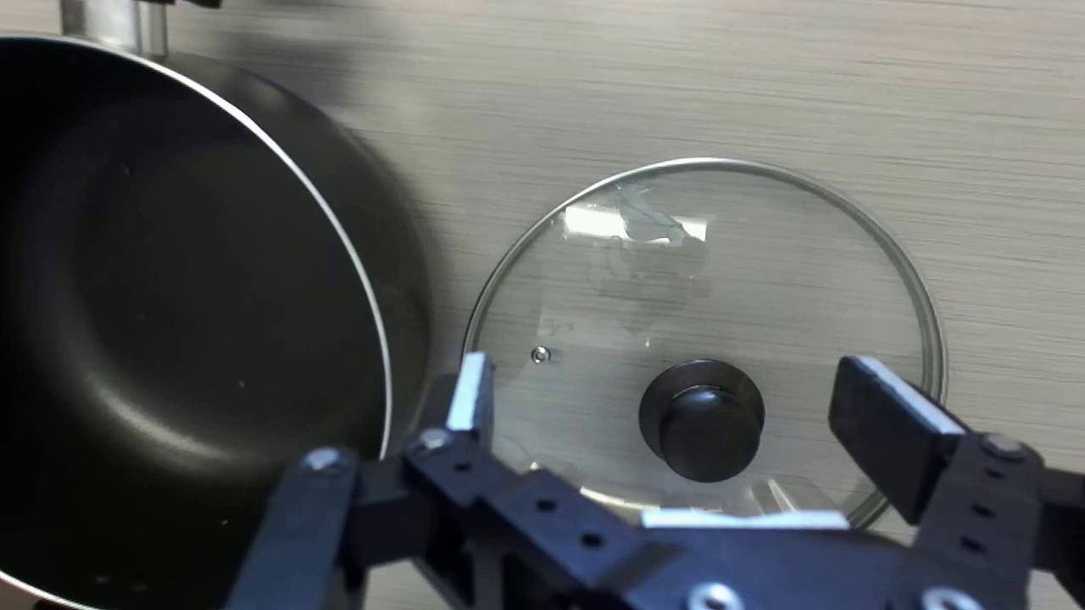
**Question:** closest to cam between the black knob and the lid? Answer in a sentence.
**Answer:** In this photo, of the black knob and the lid, the one closer to the camera is the black knob.

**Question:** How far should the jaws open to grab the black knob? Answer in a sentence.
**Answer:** A grasp on the black knob requires a jaw opening of about 5.6cm.

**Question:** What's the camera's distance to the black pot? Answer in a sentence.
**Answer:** By my estimate, the black pot is 34.4cm from the camera.

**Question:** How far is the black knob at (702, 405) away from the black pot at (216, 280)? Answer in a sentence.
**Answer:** A string stretched from the black knob at (702, 405) to the black pot at (216, 280) would measure 26.7cm.

